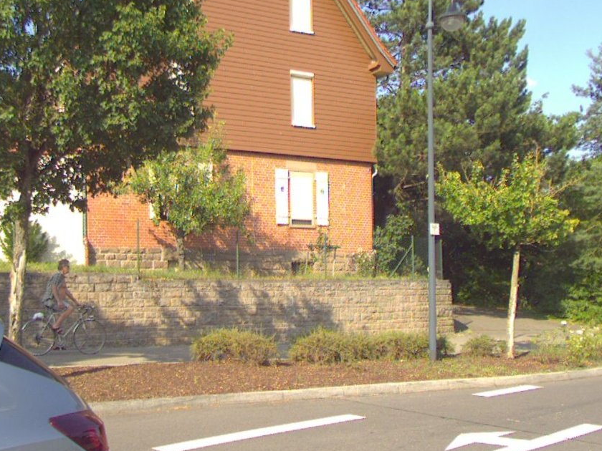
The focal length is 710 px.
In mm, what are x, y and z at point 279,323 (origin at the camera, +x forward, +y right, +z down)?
(18746, -579, 2482)

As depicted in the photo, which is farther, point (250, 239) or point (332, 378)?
point (250, 239)

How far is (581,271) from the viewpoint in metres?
30.5

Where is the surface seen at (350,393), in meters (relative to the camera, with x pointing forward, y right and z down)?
(10.22, 0.68, 2.30)

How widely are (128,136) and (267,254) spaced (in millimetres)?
11952

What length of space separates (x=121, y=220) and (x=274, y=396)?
11482 millimetres

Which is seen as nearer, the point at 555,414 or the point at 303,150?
the point at 555,414

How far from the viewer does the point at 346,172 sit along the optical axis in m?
24.3

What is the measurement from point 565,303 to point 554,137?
848 centimetres

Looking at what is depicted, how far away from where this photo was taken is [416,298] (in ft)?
70.8

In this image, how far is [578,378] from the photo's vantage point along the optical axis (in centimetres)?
1323

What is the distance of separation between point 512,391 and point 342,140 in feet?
45.7

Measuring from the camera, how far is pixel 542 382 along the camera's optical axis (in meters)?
12.3

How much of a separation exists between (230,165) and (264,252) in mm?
2757

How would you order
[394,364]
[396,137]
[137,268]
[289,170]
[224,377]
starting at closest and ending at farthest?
[224,377]
[394,364]
[137,268]
[289,170]
[396,137]

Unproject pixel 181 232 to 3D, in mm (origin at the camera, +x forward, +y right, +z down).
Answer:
(19453, -3297, 171)

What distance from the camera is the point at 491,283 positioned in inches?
1375

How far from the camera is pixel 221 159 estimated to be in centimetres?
1933

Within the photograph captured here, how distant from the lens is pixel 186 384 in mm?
9318

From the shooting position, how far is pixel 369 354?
13.6 metres

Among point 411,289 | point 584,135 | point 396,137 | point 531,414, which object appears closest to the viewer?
point 531,414

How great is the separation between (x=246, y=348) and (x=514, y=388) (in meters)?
4.17

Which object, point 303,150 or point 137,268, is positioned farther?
point 303,150
